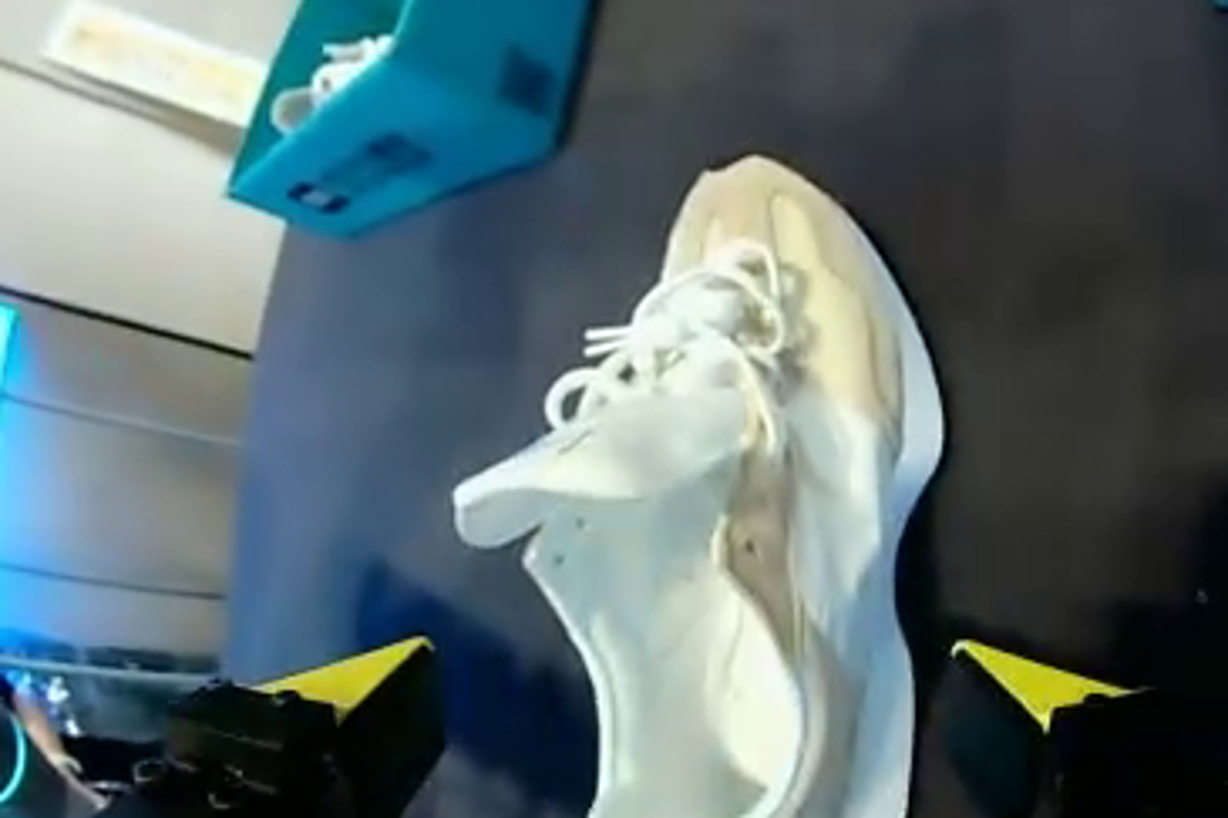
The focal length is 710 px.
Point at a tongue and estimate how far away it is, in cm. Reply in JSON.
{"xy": [640, 446], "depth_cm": 17.4}
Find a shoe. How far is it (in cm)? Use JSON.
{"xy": [718, 493], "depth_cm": 18.9}
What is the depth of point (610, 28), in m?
0.457
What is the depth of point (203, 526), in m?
1.592
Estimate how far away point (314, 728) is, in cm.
7.1
